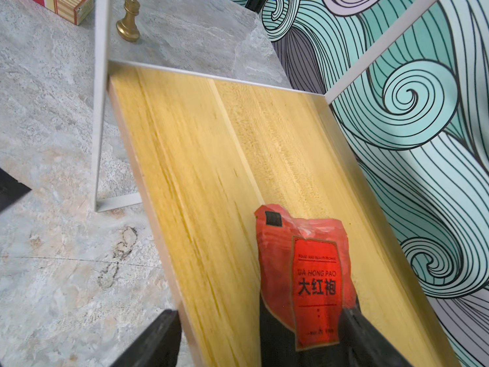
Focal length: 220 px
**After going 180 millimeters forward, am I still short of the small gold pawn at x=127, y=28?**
yes

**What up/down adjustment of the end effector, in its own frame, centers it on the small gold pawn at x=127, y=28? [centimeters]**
The up/down move of the end effector in its own frame that lines it up with the small gold pawn at x=127, y=28 is 14.2 centimeters up.

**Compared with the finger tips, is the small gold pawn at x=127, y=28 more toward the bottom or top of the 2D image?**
The small gold pawn at x=127, y=28 is closer to the top edge than the finger tips.

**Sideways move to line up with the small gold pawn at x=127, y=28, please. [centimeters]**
For the small gold pawn at x=127, y=28: 17.9 centimeters to the left.

